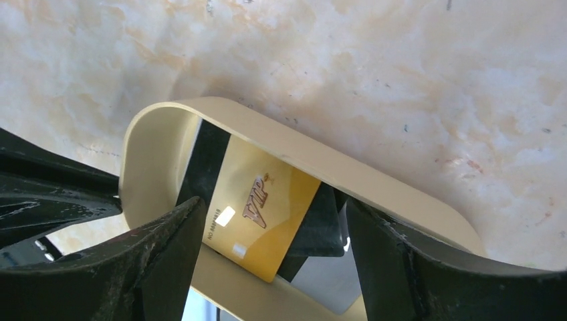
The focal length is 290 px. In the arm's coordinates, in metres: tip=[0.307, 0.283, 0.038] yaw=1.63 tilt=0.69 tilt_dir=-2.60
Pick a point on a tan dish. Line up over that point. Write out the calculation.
Tan dish: pixel (162, 130)
Going straight down, the gripper lands at: (282, 196)
Error right in the picture ≈ -0.070 m
Error up in the picture ≈ 0.032 m
Picture right, in the arm's axes = (cos(yaw), sin(yaw)) = (cos(1.63), sin(1.63)) = (-0.059, 0.998)
Picture up, in the arm's axes = (-sin(yaw), cos(yaw)) = (-0.998, -0.059)
Move = error right · picture right + error up · picture up = -0.070 · (-0.059, 0.998) + 0.032 · (-0.998, -0.059) = (-0.028, -0.072) m
Goal = tip + move = (0.307, 0.283) + (-0.028, -0.072) = (0.279, 0.211) m
Distance to move = √((-0.028)² + (-0.072)²) = 0.077 m
Lined up already (within 0.02 m)? 0.077 ≥ 0.02, so no
